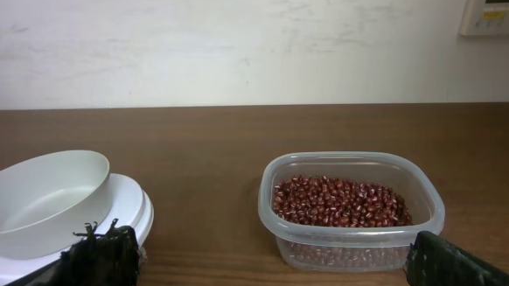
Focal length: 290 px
**Question:** Before grasping the round white bowl at pixel [55, 196], does the gripper need to go left? (yes/no)
**Answer:** yes

**Question:** tcp to the round white bowl at pixel [55, 196] along the approach axis, how far
Answer in cm.
**Answer:** 18.3 centimeters

